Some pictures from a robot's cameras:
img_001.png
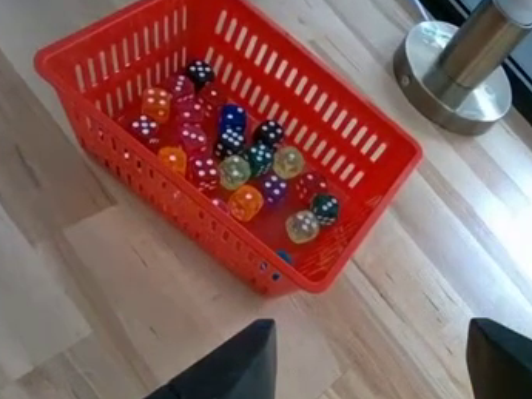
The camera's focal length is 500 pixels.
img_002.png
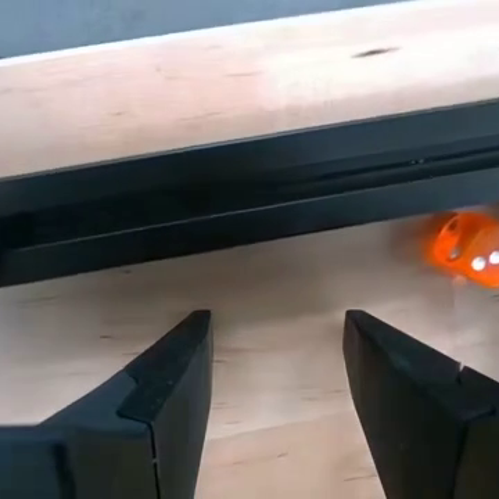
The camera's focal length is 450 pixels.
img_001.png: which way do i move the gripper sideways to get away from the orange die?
Right.
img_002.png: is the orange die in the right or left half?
Right.
